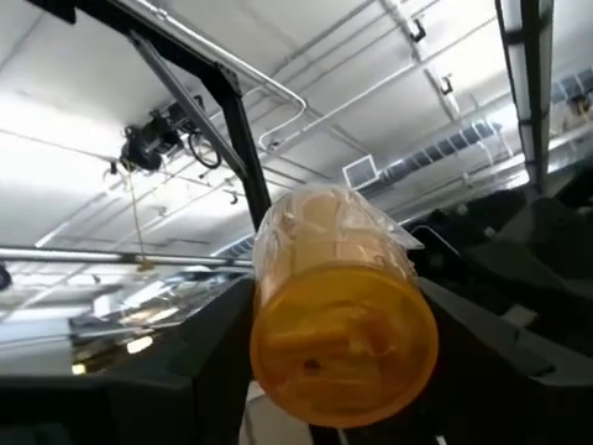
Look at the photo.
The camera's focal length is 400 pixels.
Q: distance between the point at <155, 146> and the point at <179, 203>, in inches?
36.1 inches.
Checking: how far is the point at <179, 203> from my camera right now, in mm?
3544 millimetres.
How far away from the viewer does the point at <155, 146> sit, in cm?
269.8 centimetres.
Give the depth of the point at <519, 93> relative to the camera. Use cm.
231.7 centimetres.
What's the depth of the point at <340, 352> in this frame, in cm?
8.6 centimetres.
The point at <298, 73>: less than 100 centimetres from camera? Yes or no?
No.
